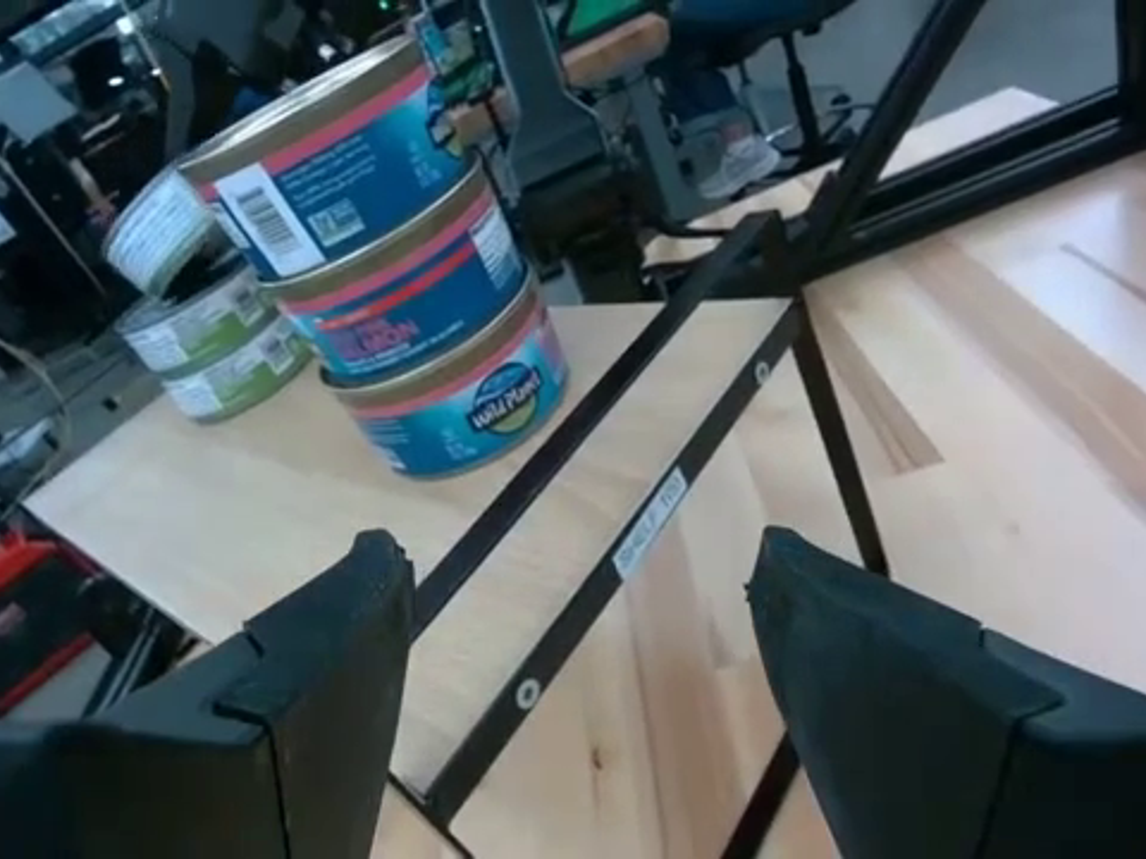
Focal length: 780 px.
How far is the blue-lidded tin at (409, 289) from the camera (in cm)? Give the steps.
Real span ≈ 7.4 cm
Edge pixels: (313, 345), (509, 232)
Apparent span = √((509 − 313)² + (345 − 232)²) = 226 px
Depth = focal length × real span / apparent span = 780 × 7.4 / 226 = 25.5 cm
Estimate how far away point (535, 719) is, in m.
0.359
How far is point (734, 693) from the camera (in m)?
0.324
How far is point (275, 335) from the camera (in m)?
0.416
